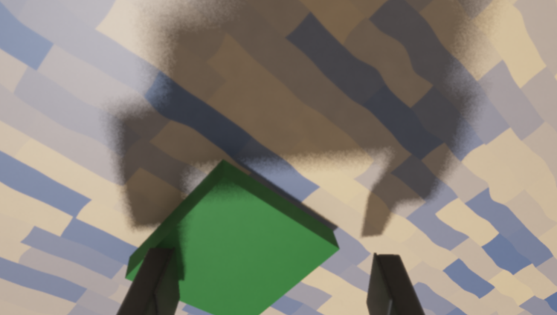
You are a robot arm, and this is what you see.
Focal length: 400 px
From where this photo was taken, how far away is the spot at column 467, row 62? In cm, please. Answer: 11.6
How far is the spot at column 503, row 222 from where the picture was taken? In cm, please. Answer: 15.7
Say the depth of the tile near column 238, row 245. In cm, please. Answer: 13.0
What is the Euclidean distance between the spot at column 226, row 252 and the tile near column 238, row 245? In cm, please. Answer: 0.5
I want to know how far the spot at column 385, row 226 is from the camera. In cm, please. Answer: 14.9
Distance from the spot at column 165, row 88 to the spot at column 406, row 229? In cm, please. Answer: 10.1
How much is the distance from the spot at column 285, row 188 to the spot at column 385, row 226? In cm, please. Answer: 4.4
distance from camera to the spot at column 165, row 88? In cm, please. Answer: 10.7
